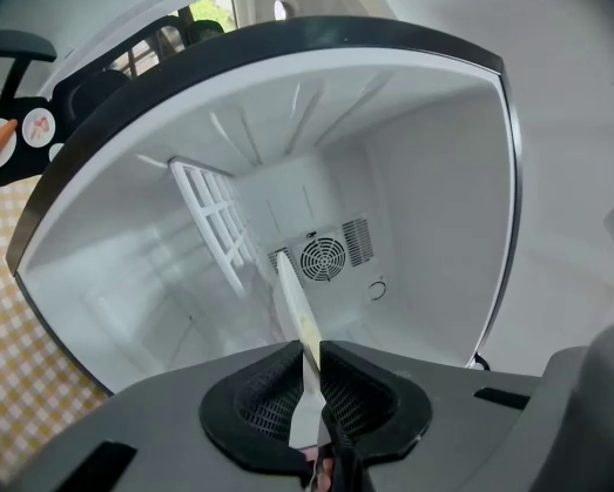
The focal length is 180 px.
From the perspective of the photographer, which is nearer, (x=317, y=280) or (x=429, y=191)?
(x=429, y=191)

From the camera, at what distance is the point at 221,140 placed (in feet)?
0.301

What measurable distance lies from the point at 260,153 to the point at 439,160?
0.182 meters

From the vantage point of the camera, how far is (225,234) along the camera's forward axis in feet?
0.422

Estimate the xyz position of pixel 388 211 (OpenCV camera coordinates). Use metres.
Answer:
(0.137, -0.059, 0.286)

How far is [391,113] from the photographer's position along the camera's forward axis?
137mm

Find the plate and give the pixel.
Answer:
(297, 309)

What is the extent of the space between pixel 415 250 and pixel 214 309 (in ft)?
1.175

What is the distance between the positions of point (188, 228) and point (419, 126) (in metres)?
0.332

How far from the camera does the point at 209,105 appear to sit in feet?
0.184

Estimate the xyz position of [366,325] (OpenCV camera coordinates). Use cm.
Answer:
(12.8, 16.9, 34.5)

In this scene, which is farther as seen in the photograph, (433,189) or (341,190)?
(341,190)

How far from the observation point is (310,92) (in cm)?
7.3

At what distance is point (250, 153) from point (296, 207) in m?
0.132

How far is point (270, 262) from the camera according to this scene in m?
0.287

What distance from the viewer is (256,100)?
0.066m

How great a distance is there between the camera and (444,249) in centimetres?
19.2

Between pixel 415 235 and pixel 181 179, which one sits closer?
pixel 181 179
